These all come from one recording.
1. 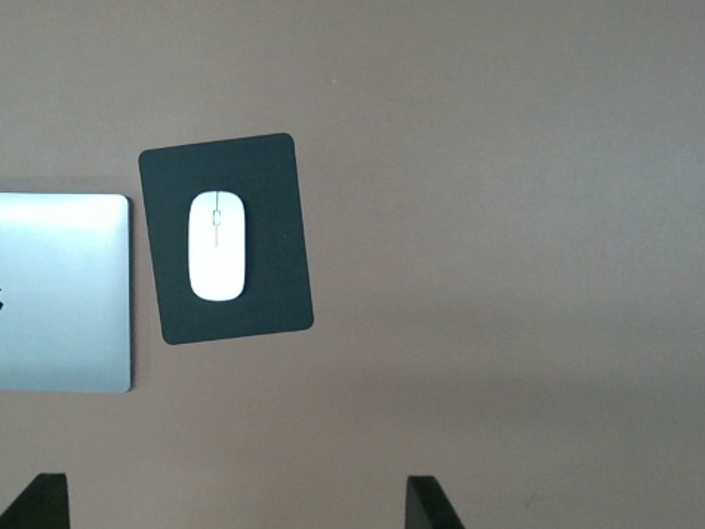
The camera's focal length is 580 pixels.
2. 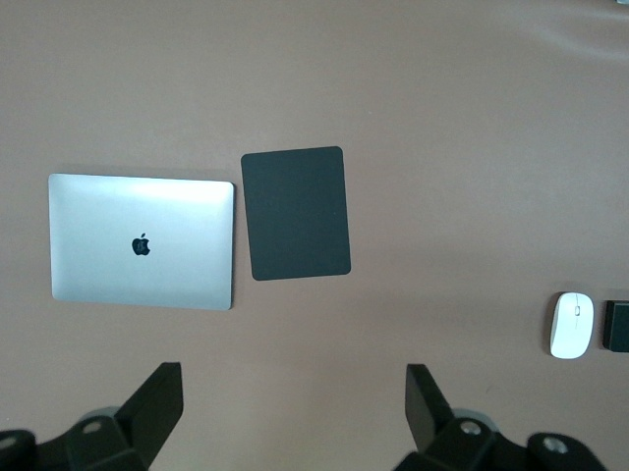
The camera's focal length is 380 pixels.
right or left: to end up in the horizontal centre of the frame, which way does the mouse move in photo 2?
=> Left.
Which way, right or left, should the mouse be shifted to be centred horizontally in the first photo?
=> Right.
